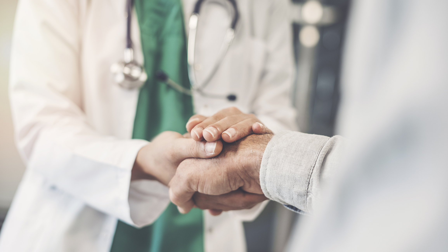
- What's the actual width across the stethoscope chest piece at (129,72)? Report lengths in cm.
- around 4.0 centimeters
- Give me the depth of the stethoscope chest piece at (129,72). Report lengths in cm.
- around 37.4 centimeters
